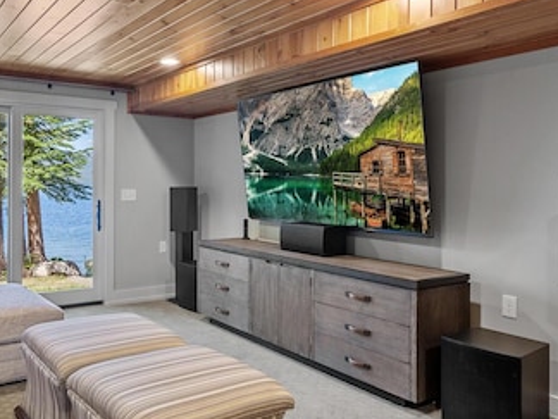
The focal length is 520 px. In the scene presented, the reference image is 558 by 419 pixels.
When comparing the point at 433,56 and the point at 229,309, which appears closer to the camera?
the point at 433,56

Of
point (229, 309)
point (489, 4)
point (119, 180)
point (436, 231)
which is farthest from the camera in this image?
point (119, 180)

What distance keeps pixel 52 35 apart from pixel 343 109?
2090mm

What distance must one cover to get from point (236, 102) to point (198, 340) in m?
2.20

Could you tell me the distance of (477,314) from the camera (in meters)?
3.47

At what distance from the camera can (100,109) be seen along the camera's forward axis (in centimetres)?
521

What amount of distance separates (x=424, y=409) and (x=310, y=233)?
1.41 m

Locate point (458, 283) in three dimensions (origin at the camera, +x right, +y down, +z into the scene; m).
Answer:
(1.06, 0.44, 3.34)

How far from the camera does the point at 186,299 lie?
5.34 metres

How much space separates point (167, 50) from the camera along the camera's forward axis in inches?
149

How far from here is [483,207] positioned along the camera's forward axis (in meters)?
3.41

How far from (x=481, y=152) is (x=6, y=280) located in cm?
425

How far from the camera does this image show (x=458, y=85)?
3.49 metres

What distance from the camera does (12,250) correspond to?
15.6 feet

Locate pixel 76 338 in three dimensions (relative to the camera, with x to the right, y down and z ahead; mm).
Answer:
(-991, 629, 2451)

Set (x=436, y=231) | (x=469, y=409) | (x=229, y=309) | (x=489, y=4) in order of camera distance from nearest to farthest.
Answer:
(x=489, y=4) → (x=469, y=409) → (x=436, y=231) → (x=229, y=309)

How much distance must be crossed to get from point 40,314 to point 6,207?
1910 millimetres

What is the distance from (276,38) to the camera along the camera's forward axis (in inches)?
136

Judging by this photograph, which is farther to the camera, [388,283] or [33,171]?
[33,171]

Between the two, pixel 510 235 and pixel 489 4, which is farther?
pixel 510 235

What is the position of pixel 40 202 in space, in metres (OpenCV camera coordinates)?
(-2.41, -0.07, 4.95)

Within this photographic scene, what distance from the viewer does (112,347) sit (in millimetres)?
2391

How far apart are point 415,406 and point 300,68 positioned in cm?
218
